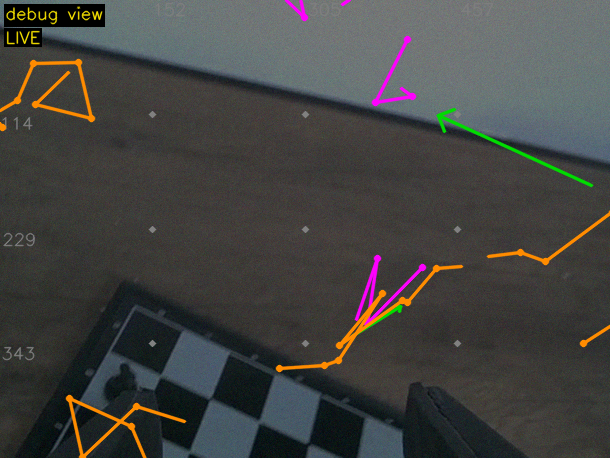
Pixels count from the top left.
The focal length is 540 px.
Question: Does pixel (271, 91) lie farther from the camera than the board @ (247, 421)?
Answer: yes

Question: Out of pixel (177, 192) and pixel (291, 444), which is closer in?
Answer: pixel (291, 444)

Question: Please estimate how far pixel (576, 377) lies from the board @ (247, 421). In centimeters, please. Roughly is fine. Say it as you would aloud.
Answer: thirty centimetres

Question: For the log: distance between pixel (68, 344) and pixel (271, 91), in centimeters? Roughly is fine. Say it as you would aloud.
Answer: thirty-three centimetres

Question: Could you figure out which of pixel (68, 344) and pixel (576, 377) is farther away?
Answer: pixel (576, 377)

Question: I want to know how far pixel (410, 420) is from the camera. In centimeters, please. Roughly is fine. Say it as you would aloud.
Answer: nine centimetres

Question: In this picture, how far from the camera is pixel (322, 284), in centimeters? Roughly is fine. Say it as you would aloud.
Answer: forty-one centimetres

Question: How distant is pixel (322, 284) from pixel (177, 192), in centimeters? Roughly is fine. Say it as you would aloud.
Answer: thirteen centimetres

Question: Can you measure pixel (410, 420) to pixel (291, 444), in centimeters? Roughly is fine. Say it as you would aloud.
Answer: twenty-four centimetres

